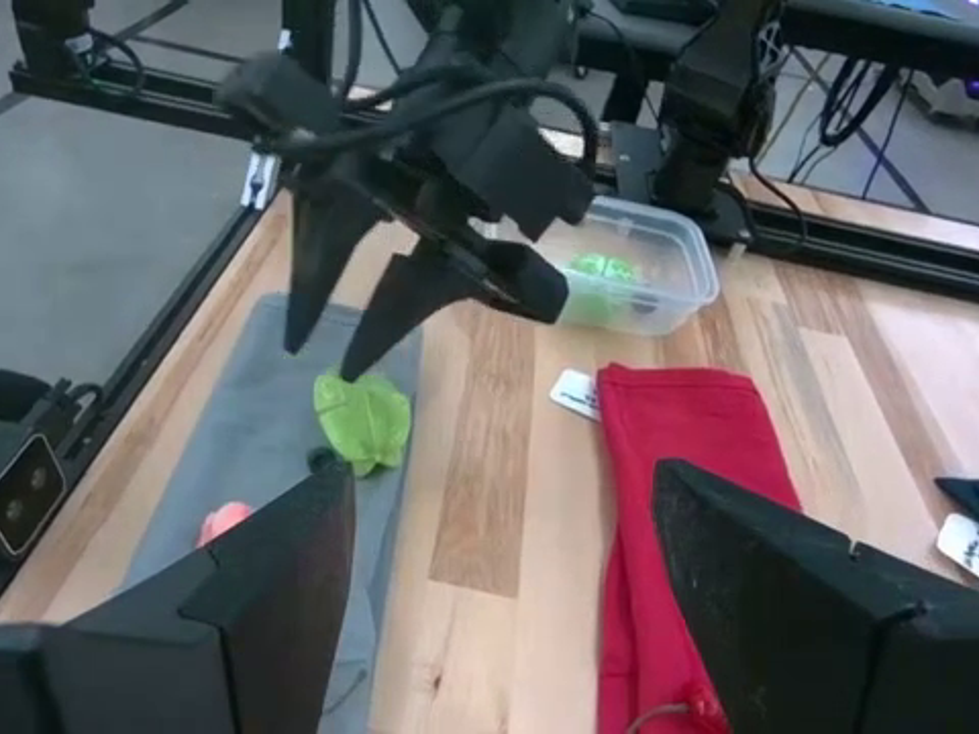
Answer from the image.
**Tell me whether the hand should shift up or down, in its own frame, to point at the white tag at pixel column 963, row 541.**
down

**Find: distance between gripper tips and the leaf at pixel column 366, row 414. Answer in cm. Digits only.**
25.1

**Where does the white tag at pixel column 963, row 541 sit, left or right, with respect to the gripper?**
right

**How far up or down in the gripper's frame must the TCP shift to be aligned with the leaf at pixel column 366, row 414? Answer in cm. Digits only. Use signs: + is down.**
9.1

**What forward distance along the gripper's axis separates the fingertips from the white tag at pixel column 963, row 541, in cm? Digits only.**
24.7

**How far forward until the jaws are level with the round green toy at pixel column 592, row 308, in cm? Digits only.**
37.5

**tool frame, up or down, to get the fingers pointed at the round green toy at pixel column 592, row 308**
down

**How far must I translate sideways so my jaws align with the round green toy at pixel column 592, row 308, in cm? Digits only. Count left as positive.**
-9.9

